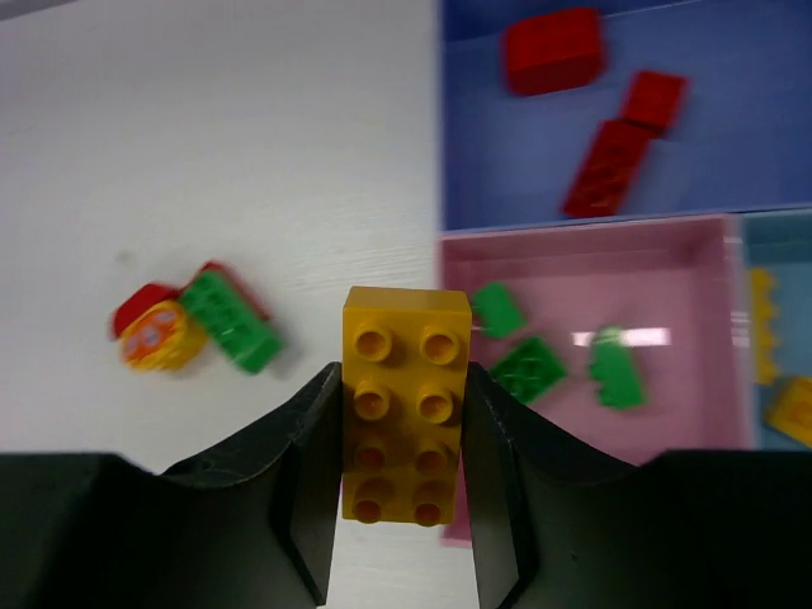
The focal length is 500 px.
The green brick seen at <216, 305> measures 3.4 cm across.
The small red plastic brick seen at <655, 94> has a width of 3.0 cm.
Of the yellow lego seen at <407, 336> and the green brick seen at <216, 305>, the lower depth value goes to the yellow lego.
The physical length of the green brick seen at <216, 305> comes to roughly 7.9 cm.
